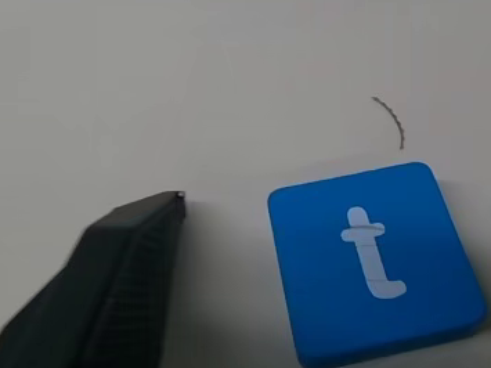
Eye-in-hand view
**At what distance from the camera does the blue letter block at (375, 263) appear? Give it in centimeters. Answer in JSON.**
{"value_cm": 9.9}

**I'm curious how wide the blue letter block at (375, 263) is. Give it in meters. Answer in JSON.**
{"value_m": 0.033}

